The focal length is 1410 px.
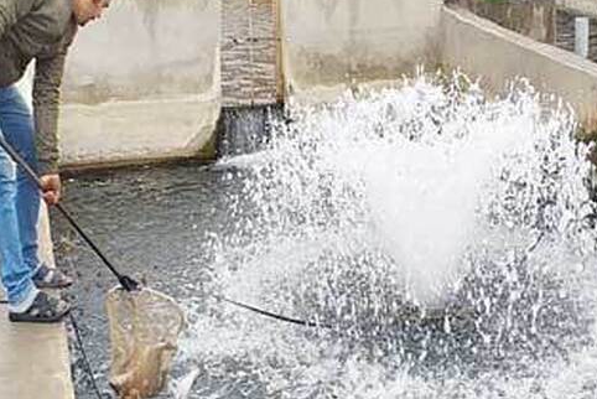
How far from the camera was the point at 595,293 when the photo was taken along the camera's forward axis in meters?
8.76

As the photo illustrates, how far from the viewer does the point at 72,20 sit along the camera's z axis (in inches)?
237

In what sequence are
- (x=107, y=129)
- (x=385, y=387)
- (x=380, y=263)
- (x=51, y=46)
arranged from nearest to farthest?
(x=51, y=46) < (x=385, y=387) < (x=380, y=263) < (x=107, y=129)

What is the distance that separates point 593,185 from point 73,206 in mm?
3922

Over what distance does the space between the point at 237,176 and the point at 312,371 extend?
406 centimetres

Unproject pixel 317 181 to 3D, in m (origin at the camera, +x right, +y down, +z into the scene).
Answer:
(0.15, -0.13, 10.58)

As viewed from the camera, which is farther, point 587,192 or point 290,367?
point 587,192

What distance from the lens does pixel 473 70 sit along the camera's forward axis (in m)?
12.0

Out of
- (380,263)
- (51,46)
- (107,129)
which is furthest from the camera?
(107,129)

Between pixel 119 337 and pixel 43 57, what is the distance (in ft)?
4.73

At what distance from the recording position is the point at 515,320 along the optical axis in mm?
8384

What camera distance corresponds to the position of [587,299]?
866 cm

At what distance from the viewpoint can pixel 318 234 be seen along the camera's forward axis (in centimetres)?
985

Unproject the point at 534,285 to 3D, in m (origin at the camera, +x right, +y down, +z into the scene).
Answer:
(1.51, 0.55, 8.93)

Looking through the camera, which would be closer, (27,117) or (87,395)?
(27,117)

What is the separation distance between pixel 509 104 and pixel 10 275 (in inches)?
215

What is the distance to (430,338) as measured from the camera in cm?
817

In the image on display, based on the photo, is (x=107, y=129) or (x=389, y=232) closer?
(x=389, y=232)

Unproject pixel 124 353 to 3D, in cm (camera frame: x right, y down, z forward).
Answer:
(-81, 72, 670)

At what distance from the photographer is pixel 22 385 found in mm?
5486

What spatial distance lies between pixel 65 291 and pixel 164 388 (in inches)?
65.4

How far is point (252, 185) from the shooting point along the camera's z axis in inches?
444

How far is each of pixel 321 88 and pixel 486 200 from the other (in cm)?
339
